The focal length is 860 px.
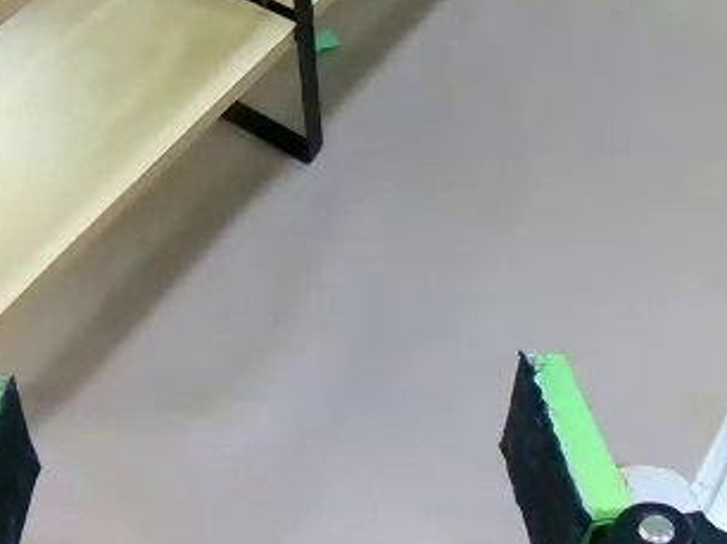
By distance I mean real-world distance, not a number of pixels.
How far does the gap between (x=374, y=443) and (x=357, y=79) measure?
13.65 inches

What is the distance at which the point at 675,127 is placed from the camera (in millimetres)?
756

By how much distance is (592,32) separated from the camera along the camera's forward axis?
2.684 feet

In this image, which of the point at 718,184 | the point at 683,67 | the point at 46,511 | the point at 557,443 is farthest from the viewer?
the point at 683,67

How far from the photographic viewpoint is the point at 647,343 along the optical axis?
0.646 meters

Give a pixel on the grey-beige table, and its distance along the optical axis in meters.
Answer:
(507,184), 0.722 meters

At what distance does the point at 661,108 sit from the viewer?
0.767m

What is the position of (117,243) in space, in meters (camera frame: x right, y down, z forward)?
(-0.201, -0.021, 0.688)

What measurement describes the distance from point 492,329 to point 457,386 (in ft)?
0.180

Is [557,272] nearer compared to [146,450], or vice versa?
[146,450]

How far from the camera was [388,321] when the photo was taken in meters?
0.655

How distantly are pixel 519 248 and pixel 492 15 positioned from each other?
27.1 centimetres

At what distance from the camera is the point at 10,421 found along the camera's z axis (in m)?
0.126

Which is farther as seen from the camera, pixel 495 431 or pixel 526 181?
pixel 526 181

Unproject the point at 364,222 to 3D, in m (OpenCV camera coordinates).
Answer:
(0.001, -0.040, 0.702)

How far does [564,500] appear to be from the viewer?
115mm

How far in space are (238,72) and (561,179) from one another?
0.303 metres

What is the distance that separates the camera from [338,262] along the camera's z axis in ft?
2.237
